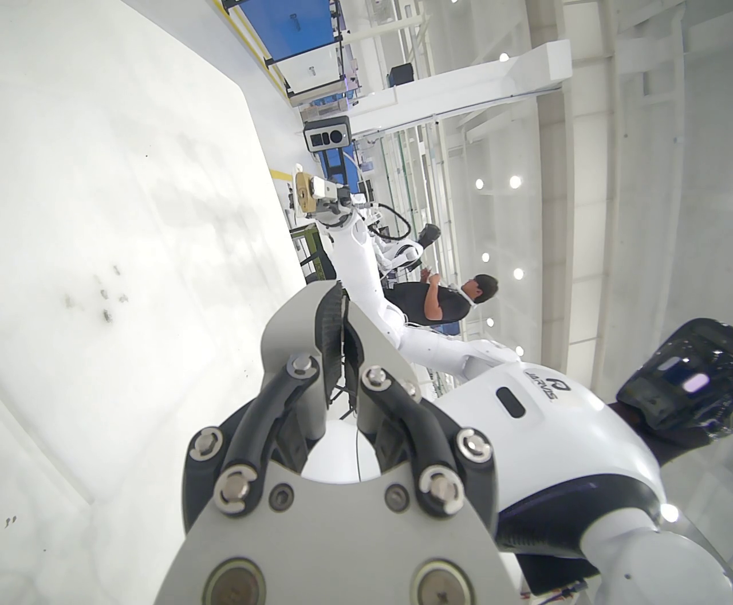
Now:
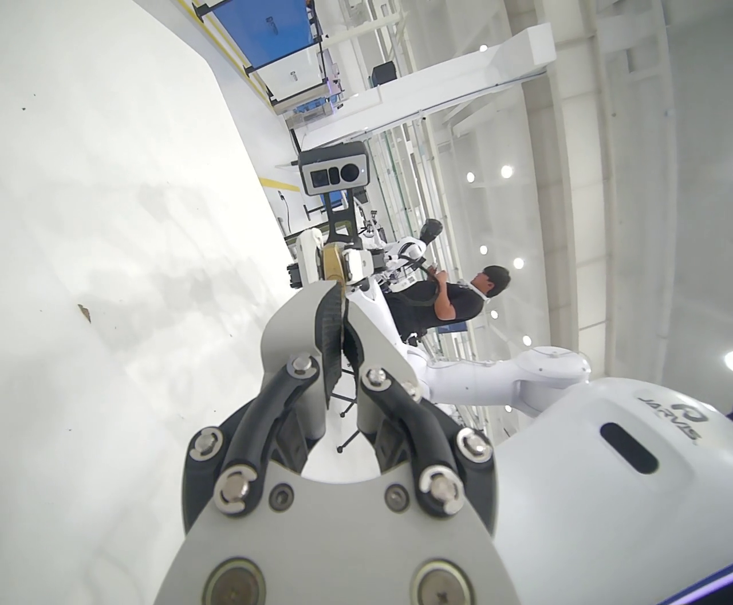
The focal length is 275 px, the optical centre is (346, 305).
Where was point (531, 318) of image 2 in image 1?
[525, 329]
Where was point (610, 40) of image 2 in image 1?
[625, 63]
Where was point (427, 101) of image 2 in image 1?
[441, 105]
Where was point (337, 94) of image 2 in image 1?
[354, 90]
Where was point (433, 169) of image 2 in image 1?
[443, 173]
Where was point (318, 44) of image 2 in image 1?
[338, 43]
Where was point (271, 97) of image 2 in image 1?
[288, 89]
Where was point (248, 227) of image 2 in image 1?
[263, 224]
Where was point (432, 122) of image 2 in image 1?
[445, 126]
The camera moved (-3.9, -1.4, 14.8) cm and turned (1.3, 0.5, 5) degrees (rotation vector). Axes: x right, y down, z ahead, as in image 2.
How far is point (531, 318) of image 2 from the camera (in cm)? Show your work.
Match in image 1: (525, 329)
Lens distortion: small
Without the rotation = (525, 329) rotated by (-1.3, -0.5, -5) degrees = (524, 320)
Shift in x = 524 − 531 = -7 px, too small to triangulate
Depth ≈ 476.8 cm
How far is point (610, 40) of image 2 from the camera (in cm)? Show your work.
Match in image 1: (625, 63)
Lens distortion: too large to triangulate
Depth ≈ 225.8 cm
